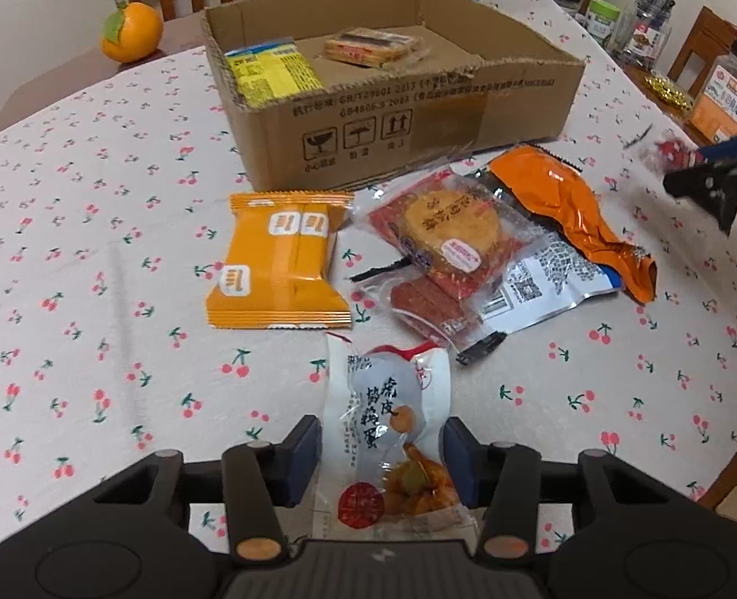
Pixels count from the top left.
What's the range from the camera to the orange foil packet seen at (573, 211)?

Approx. 0.236 m

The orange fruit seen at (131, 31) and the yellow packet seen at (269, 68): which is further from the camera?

The orange fruit

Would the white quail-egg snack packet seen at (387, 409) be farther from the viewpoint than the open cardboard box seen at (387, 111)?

Nope

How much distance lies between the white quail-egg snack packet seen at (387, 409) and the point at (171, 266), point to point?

Approx. 0.161 m

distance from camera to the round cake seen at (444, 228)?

Approx. 0.218 m

